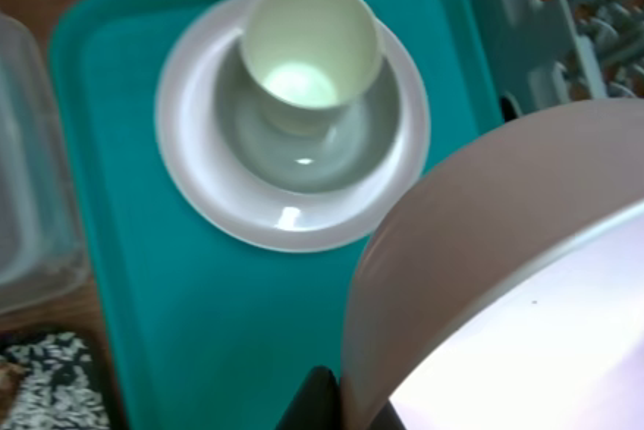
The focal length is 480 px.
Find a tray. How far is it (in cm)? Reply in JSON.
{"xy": [225, 308], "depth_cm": 32.5}
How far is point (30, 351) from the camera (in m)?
0.302
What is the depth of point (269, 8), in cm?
25.6
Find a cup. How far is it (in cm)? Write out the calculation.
Position in the image: (308, 43)
Edge pixels: (258, 3), (356, 101)
Size in pixels = √((356 − 258)² + (101 − 3)²) = 139 px
Real size ≈ 7.4 cm
Depth = focal length × real size ÷ size in pixels = 480 × 7.4 ÷ 139 = 25.6 cm
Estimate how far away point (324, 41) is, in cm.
26.5
